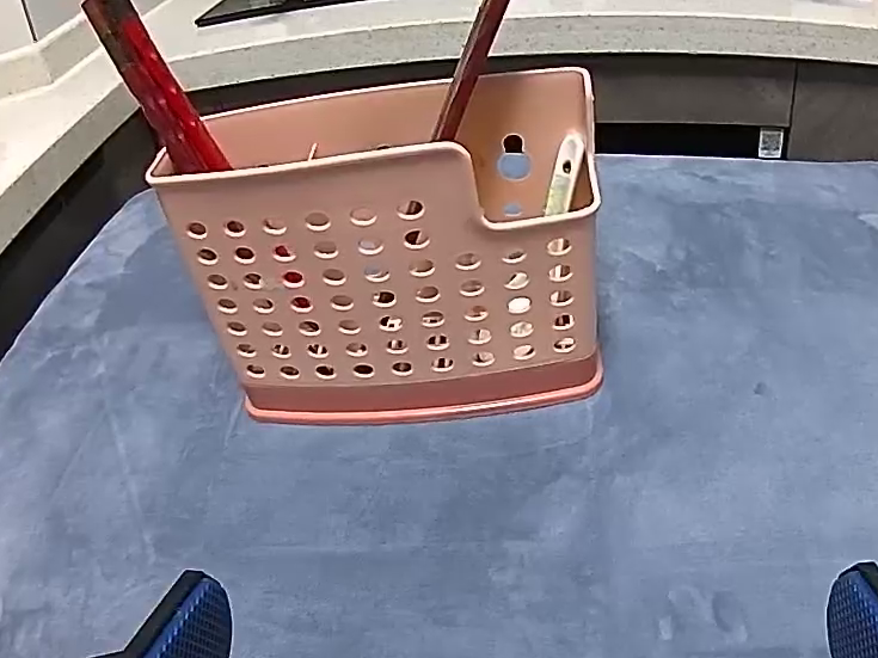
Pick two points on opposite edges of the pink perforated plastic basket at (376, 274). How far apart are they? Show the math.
Physical span: about 15.8 cm
Opposite edges: (364, 90), (402, 420)
Apparent span = sqrt((402 - 364)^2 + (420 - 90)^2) = 332 px
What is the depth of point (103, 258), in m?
0.488
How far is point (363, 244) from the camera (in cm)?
29.1
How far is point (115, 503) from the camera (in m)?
0.334
